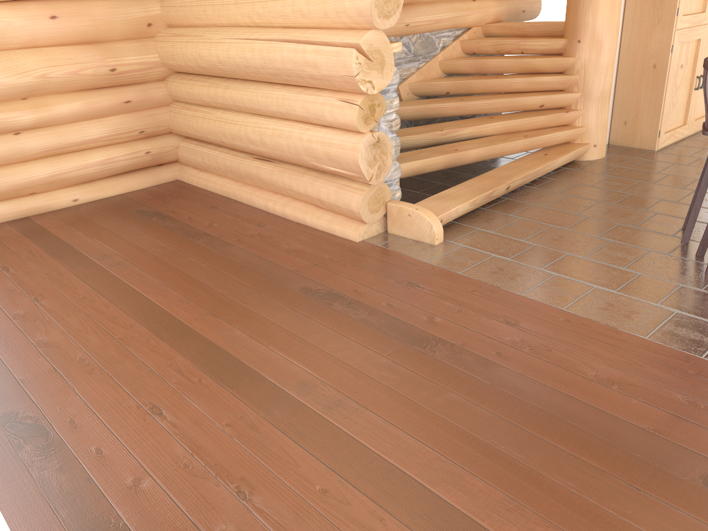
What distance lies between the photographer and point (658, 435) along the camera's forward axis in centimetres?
275

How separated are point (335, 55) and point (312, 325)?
6.75 feet

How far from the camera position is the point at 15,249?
5.33 metres

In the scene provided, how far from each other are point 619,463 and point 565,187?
3.98 m

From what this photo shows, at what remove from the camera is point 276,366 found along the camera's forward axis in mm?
3429

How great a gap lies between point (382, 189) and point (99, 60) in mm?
3310

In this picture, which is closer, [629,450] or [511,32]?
[629,450]

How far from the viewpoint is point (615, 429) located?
2.80 metres

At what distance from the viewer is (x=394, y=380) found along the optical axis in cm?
324

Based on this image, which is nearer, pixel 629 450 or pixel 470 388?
pixel 629 450

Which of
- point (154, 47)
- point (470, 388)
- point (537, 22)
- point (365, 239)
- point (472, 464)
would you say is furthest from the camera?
point (537, 22)

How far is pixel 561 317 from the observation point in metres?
3.75

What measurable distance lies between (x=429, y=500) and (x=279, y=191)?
383 centimetres

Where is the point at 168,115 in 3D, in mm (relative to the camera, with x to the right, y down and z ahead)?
(-2079, -1684, 6868)

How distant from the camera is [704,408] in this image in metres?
2.90

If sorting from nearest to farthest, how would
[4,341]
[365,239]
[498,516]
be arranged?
[498,516] < [4,341] < [365,239]

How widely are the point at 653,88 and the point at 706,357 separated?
4.71 metres

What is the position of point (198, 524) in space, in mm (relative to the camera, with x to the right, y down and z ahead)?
(-613, 1023, 2423)

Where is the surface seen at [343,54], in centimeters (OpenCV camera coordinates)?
(-7, -154, 448)

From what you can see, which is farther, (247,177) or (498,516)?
(247,177)

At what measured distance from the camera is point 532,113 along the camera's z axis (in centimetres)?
670

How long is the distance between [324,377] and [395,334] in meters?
0.58

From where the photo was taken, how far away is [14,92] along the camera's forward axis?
18.9ft
